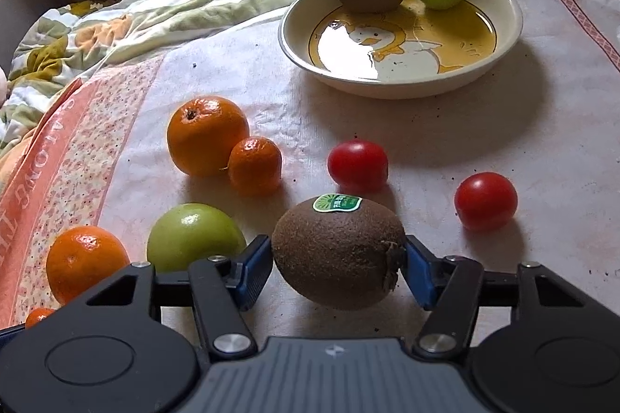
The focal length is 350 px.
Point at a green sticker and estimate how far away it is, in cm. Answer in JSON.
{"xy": [334, 202], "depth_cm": 13.2}
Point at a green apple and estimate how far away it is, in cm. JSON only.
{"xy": [191, 231], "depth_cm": 15.8}
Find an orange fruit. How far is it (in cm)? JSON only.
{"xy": [205, 130], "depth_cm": 21.1}
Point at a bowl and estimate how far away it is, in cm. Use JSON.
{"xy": [410, 59], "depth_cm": 26.0}
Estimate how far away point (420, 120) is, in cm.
23.0
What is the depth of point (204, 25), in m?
0.78
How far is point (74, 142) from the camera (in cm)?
31.9
